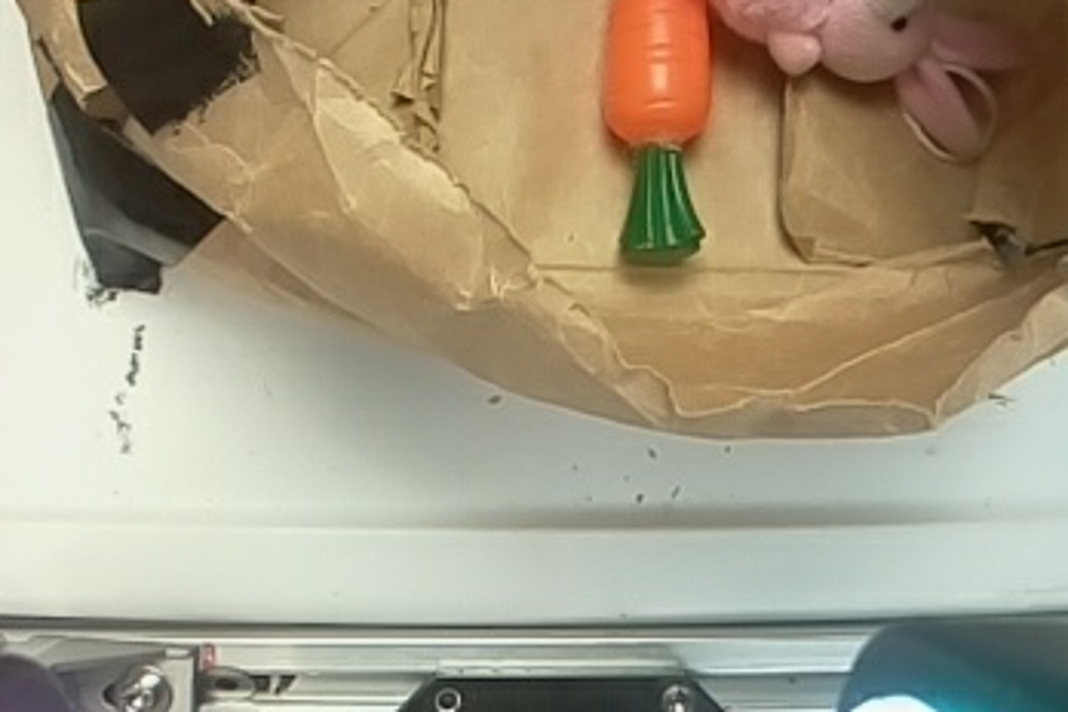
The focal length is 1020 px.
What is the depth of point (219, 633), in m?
0.277
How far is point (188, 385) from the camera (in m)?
0.281
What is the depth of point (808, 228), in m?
0.274
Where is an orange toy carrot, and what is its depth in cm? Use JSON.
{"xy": [658, 32], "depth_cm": 26.5}
